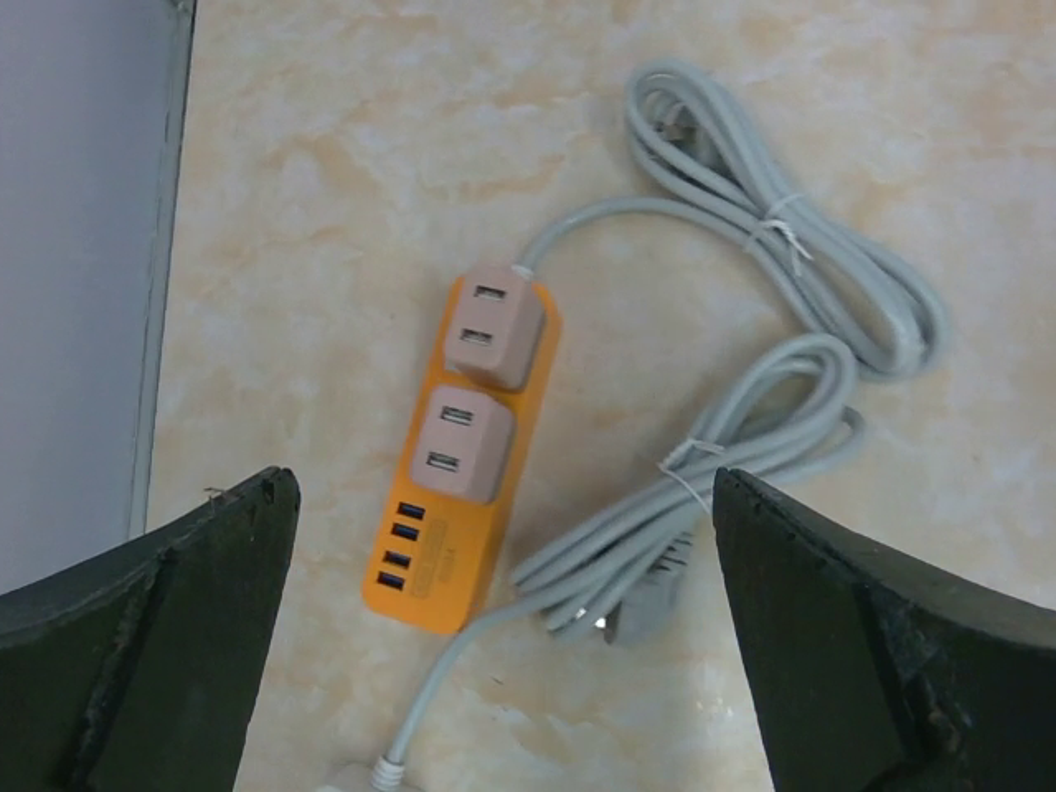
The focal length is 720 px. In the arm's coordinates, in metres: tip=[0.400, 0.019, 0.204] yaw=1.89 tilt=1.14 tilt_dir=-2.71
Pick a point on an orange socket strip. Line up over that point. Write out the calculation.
Orange socket strip: at (441, 532)
Spot straight below the gripper: (590, 535)
Error right in the image ≈ -0.065 m
Error up in the image ≈ 0.002 m
Image right, in the arm's axes = (cos(yaw), sin(yaw)) = (cos(1.89), sin(1.89)) = (-0.314, 0.949)
Image up, in the arm's axes = (-sin(yaw), cos(yaw)) = (-0.949, -0.314)
Move = error right × image right + error up × image up = -0.065 × (-0.314, 0.949) + 0.002 × (-0.949, -0.314) = (0.019, -0.062) m
New position = tip + move = (0.400, 0.019) + (0.019, -0.062) = (0.419, -0.043) m
Distance to move = √(0.019² + (-0.062)²) = 0.065 m
Lined up before moving (within 0.02 m)? 0.065 ≥ 0.02, so no
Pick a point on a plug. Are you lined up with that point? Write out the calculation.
Plug: at (499, 312)
Spot straight below the gripper: (590, 535)
Error right in the image ≈ -0.027 m
Error up in the image ≈ 0.081 m
Image right, in the arm's axes = (cos(yaw), sin(yaw)) = (cos(1.89), sin(1.89)) = (-0.314, 0.949)
Image up, in the arm's axes = (-sin(yaw), cos(yaw)) = (-0.949, -0.314)
Move = error right × image right + error up × image up = -0.027 × (-0.314, 0.949) + 0.081 × (-0.949, -0.314) = (-0.068, -0.051) m
New position = tip + move = (0.400, 0.019) + (-0.068, -0.051) = (0.332, -0.032) m
Distance to move = √((-0.068)² + (-0.051)²) = 0.085 m
Lined up (within 0.02 m)? 0.085 ≥ 0.02, so no
